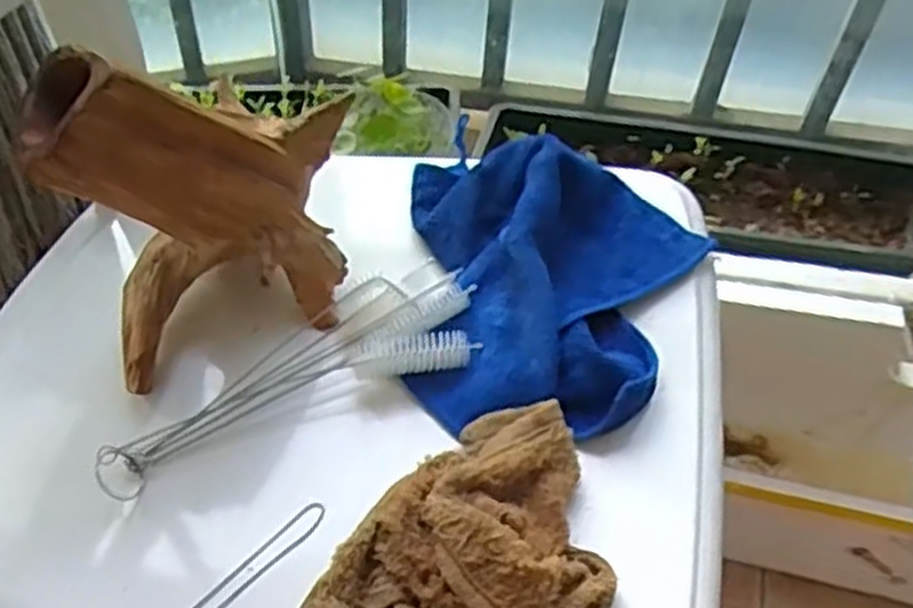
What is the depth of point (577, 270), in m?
0.469
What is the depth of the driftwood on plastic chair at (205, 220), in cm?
46.6
